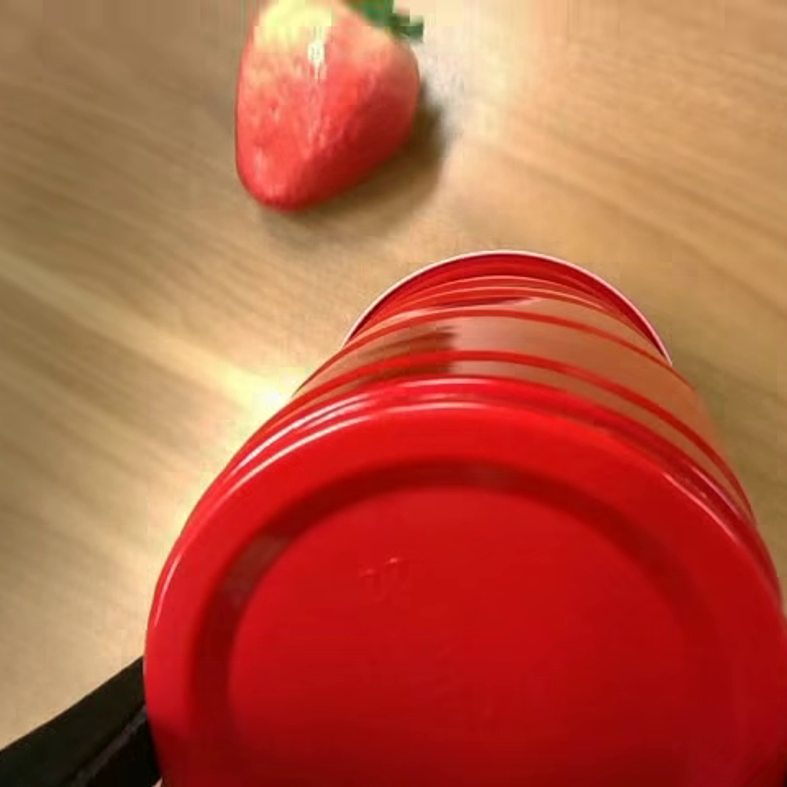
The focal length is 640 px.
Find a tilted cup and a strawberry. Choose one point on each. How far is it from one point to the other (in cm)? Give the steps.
Tilted cup: at (479, 609), depth ≈ 5.9 cm
Strawberry: at (323, 99), depth ≈ 20.3 cm
Difference across the image ≈ 12.3 cm
Depth difference = 20.3 - 5.9 = 14.4 cm
Distance = √(difference across the image² + depth difference²) = √(12.3² + 14.4²) = 18.9 cm
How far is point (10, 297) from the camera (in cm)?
25.9
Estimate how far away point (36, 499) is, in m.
0.250
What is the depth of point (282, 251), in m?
0.247
